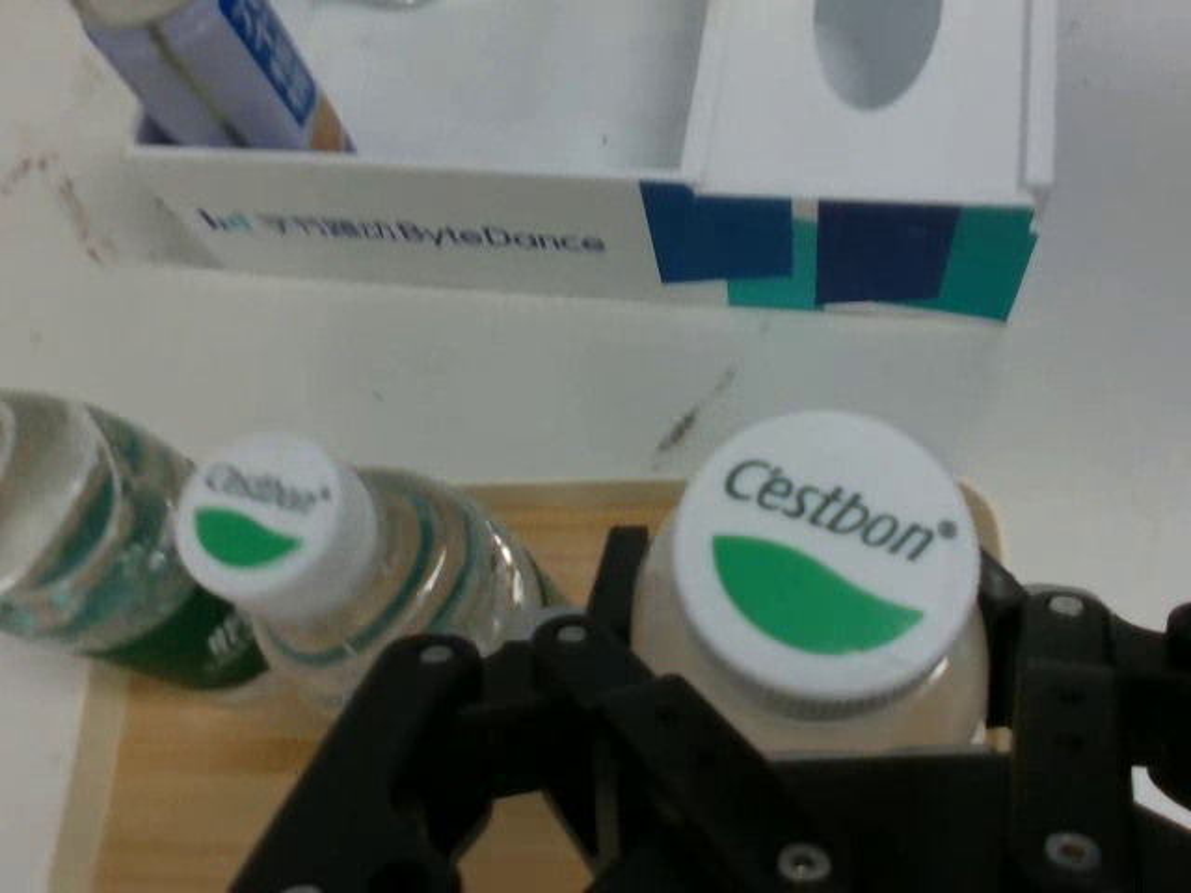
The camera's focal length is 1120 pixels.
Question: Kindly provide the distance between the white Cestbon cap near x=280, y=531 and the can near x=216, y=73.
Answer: approximately 0.214 metres

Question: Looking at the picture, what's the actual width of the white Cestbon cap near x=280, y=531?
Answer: approximately 0.035 metres

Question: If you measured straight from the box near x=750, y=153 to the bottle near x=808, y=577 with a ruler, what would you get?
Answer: approximately 0.234 metres

